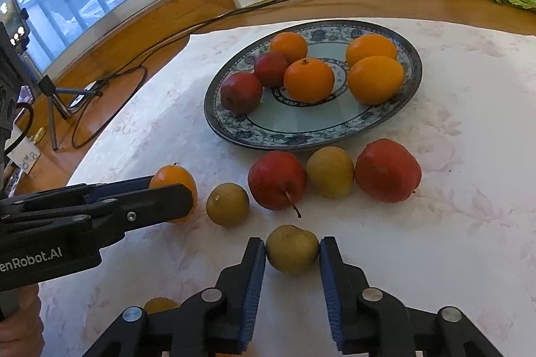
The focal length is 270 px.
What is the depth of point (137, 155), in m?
0.23
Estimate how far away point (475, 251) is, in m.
0.11
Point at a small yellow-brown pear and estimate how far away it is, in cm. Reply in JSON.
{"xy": [291, 248], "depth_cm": 11.5}
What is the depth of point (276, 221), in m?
0.15
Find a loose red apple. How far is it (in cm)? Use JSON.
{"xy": [277, 181], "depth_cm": 13.3}
